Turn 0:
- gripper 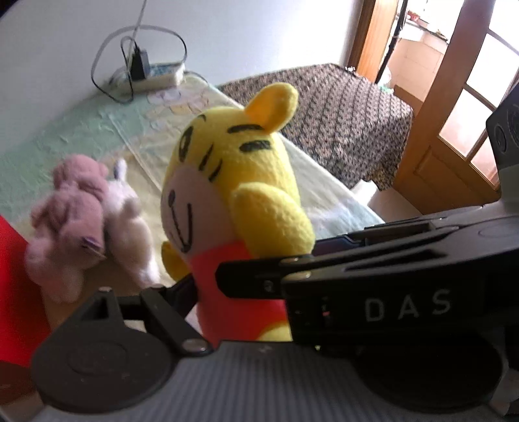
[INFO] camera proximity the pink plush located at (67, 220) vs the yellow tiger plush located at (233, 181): The yellow tiger plush
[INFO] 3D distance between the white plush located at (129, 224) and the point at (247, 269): 15.3 centimetres
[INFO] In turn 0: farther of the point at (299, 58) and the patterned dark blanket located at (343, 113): The point at (299, 58)
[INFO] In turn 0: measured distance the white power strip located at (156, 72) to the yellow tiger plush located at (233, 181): 52.1 centimetres
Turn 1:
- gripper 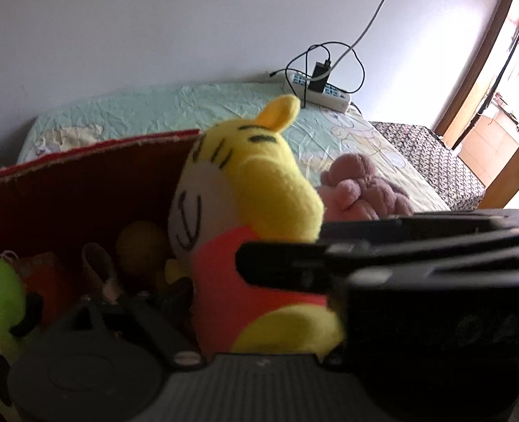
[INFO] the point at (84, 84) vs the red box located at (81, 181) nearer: The red box located at (81, 181)
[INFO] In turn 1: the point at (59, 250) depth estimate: 19.4 centimetres
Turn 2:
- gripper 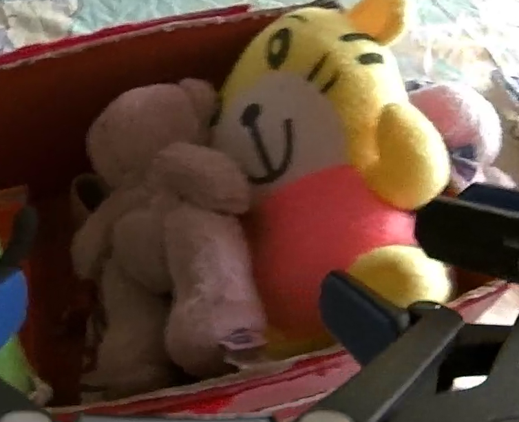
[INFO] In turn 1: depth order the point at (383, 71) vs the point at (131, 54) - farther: The point at (383, 71)
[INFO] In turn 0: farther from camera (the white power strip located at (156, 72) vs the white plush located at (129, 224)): The white power strip
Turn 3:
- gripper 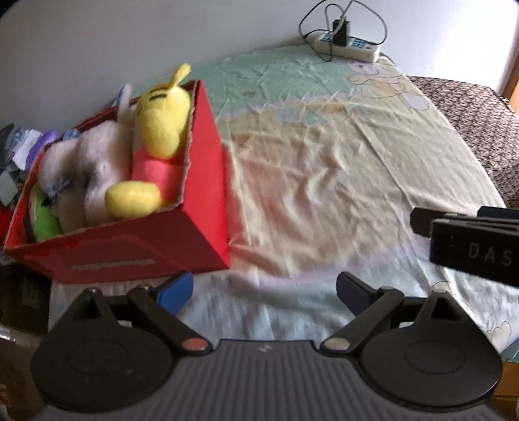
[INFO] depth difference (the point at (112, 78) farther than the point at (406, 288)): 29.6 centimetres
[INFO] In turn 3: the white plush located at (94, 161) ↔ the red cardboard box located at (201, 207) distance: 11.6 centimetres
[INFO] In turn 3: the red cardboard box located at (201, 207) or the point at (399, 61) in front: The red cardboard box located at (201, 207)
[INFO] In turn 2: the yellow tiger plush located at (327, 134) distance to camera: 21.3 centimetres
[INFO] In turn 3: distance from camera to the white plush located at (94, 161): 17.7 centimetres
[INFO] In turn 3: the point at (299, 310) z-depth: 22.8 centimetres
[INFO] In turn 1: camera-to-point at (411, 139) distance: 92.4 centimetres
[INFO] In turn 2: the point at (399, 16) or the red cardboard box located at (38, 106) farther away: The red cardboard box located at (38, 106)
